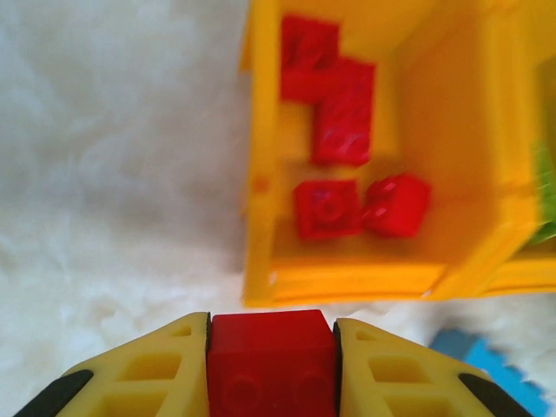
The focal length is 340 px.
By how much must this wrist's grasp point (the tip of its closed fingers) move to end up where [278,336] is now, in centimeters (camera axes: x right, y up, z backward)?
(0.1, 0.6, 1.7)

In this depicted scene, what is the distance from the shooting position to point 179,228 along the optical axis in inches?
7.88

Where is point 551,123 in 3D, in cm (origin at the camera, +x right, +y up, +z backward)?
(20.5, 6.4, -24.8)

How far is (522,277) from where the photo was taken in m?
0.197

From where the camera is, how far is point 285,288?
16.9 cm

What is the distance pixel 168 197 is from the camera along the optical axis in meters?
0.201

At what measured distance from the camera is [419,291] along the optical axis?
0.615 ft

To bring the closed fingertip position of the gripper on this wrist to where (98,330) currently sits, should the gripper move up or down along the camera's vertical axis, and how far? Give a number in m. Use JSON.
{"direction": "down", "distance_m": 0.031}

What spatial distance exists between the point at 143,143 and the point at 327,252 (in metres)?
0.129

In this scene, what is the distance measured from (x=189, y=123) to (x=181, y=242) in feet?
0.237

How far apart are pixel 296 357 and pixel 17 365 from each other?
181 mm

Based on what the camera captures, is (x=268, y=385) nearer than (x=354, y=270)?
Yes

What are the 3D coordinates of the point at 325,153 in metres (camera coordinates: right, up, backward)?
(0.031, 0.034, -0.201)

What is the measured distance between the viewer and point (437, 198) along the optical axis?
0.189 metres

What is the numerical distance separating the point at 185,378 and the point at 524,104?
0.184m

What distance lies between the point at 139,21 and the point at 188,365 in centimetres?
21.5

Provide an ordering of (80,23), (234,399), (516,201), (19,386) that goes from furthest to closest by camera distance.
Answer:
1. (80,23)
2. (19,386)
3. (516,201)
4. (234,399)

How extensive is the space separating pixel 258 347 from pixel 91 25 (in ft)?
0.716

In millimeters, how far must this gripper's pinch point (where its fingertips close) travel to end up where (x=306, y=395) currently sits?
23

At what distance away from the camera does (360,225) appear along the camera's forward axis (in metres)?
0.195

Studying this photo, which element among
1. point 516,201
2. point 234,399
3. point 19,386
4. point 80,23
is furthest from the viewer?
point 80,23

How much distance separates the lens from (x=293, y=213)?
212mm

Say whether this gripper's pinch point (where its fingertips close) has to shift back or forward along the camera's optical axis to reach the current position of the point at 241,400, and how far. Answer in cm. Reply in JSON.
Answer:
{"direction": "back", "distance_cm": 2.2}

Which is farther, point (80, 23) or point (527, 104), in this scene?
point (80, 23)

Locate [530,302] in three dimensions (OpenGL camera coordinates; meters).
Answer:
(0.183, -0.065, -0.240)

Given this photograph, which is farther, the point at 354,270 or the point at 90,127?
the point at 90,127

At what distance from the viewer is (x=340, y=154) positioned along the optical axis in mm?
202
